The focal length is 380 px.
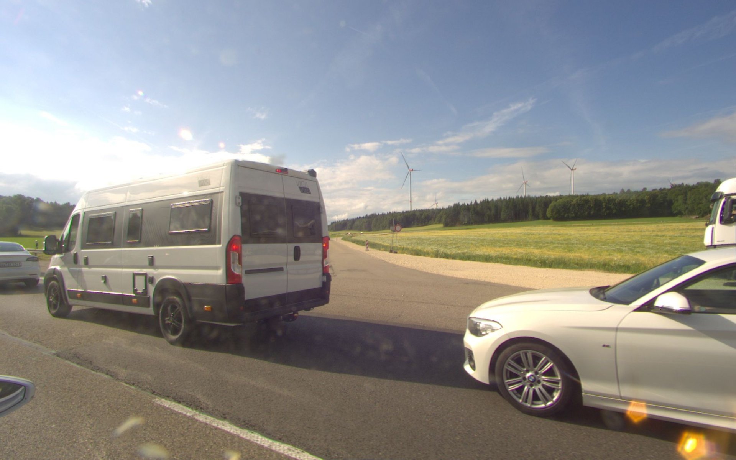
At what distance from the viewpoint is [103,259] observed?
252 inches

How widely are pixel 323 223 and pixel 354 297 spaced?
13.7 ft

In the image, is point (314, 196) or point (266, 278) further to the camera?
point (314, 196)

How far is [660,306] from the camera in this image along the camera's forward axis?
2850 mm

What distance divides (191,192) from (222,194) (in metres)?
0.57

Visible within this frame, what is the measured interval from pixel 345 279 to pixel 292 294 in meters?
8.85

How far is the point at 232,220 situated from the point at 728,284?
4.80 meters

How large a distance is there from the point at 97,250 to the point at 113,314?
5.57 ft

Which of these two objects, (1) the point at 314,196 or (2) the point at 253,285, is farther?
(1) the point at 314,196

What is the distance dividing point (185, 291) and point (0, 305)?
6838 mm

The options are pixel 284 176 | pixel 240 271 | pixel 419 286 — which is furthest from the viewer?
pixel 419 286

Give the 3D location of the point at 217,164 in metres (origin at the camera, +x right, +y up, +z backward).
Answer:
(-2.04, 0.95, -5.11)

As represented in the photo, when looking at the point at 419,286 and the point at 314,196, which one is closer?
the point at 314,196

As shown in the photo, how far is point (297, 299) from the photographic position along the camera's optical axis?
554cm

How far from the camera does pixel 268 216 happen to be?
23.1ft

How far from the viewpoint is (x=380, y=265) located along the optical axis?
2210 cm

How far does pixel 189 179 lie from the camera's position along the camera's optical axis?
5.34 m

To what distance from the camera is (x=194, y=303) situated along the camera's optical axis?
4999 mm

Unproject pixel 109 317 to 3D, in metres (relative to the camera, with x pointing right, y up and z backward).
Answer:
(-5.00, -1.50, -7.27)

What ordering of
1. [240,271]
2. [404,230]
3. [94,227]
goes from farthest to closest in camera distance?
[404,230], [94,227], [240,271]

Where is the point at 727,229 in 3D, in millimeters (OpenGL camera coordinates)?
(12203, 242, -12776)

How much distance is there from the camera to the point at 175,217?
5.36m

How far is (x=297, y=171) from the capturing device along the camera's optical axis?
5.74 metres
